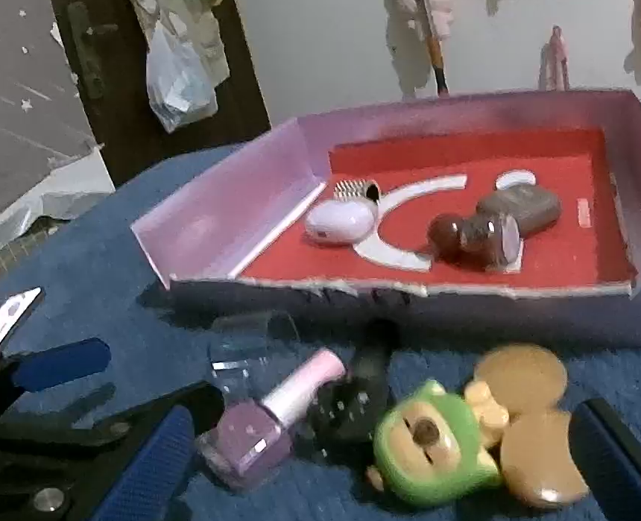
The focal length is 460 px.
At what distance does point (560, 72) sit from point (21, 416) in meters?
1.484

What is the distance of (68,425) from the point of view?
24.4 cm

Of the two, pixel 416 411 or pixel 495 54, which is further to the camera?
pixel 495 54

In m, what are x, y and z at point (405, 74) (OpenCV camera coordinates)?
(0.270, -0.625, 1.426)

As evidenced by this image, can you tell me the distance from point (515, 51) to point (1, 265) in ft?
4.838

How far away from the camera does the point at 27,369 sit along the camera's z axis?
0.191m

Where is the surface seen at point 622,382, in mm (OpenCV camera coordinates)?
(126, 52, 157)

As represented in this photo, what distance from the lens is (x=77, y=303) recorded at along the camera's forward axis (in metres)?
0.390

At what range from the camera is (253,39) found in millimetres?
1543

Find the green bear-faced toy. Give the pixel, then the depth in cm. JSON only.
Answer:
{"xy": [431, 452], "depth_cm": 13.4}

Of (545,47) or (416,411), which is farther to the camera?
(545,47)

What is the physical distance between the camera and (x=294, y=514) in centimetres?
15.9

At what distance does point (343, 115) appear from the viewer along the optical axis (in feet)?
1.368

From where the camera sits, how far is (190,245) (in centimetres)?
33.3

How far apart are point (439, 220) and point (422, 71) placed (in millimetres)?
1296

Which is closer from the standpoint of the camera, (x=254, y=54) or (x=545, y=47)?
(x=545, y=47)

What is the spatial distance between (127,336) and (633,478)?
0.320 meters

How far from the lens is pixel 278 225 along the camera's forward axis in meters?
0.391
